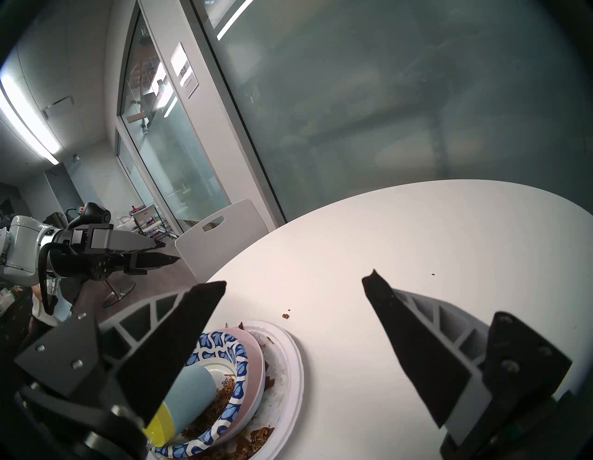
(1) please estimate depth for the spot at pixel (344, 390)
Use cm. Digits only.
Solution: 23.8
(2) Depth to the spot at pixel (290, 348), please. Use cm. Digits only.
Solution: 29.8
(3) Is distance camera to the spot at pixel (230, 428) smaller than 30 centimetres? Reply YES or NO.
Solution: YES
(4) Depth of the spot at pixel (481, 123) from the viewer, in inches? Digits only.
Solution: 21.6
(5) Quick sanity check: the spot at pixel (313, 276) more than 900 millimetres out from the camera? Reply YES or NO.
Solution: NO
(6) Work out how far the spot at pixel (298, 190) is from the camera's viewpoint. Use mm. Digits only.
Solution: 1217
